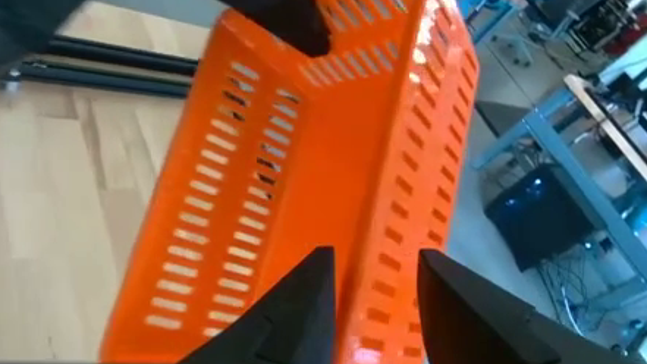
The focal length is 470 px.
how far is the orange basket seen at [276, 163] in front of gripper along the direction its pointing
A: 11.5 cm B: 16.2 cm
A: 11.5 cm
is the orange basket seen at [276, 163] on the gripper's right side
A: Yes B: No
B: No
